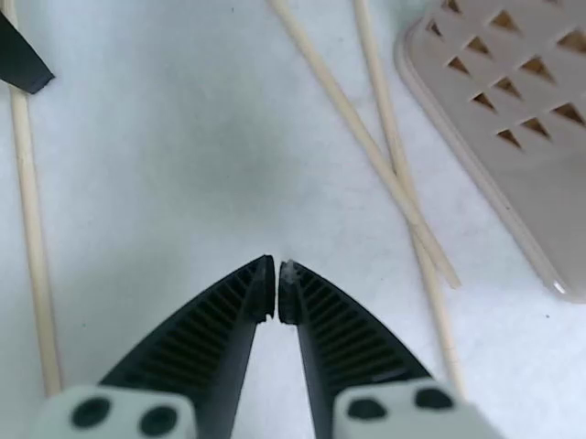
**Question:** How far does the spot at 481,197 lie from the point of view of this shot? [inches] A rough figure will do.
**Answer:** 7 in

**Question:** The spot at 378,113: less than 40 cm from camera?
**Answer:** yes

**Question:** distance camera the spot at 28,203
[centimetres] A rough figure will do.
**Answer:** 18 cm

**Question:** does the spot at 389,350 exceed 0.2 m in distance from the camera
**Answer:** no

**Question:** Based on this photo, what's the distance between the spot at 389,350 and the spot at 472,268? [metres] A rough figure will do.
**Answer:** 0.11 m

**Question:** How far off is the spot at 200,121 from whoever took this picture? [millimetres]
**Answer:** 186 mm

